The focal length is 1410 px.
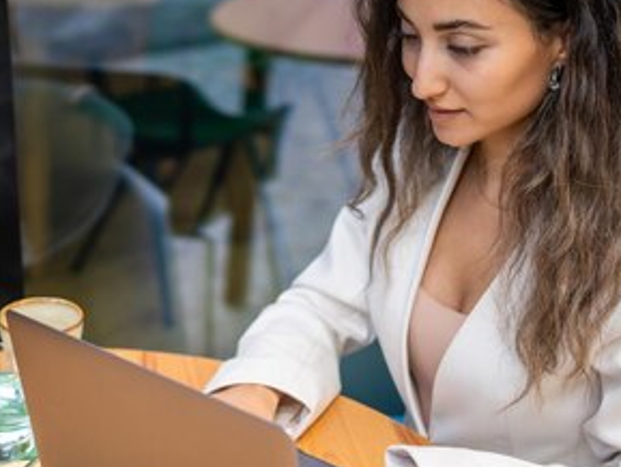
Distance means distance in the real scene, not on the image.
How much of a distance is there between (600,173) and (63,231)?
1.58 meters

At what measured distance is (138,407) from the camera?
4.15 feet

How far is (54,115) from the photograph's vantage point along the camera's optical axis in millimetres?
2894

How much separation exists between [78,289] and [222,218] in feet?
1.48

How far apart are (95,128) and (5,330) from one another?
138 centimetres

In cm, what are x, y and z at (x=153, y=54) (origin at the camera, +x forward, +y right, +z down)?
(311, -35, -40)

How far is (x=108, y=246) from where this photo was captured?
317 centimetres

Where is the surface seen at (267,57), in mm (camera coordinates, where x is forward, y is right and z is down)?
(3291, -101, -411)

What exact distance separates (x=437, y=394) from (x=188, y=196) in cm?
161

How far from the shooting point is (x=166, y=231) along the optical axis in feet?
10.8

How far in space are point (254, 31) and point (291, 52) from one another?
4.3 inches

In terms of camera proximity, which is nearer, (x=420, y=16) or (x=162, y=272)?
(x=420, y=16)

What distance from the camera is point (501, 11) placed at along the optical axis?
165 cm

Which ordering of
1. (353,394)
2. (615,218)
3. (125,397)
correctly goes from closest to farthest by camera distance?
(125,397)
(615,218)
(353,394)

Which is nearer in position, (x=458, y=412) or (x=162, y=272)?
(x=458, y=412)

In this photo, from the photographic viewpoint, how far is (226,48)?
3.23 meters

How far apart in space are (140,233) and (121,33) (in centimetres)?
49

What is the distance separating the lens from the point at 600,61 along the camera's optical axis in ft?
5.45

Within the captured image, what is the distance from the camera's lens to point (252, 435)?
1.17m

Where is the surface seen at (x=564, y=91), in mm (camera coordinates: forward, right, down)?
(1687, 296, -166)

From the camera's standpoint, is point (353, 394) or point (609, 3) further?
point (353, 394)

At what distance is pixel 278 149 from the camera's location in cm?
342

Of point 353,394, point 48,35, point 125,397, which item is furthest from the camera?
point 48,35
